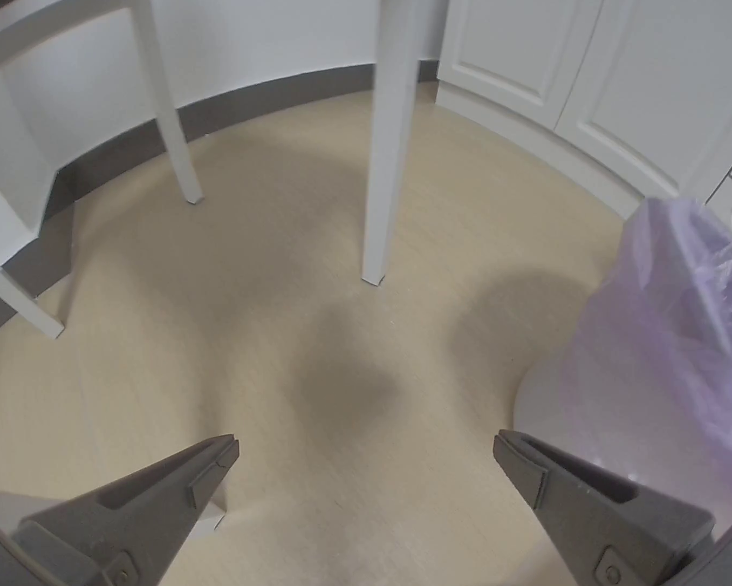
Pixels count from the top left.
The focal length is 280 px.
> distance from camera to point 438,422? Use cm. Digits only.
27.4
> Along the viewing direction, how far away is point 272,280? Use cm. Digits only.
36.3
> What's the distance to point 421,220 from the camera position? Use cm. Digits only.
45.4
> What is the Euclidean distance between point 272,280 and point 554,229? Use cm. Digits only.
52.0
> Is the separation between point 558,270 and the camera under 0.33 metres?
no
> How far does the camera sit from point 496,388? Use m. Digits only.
0.298
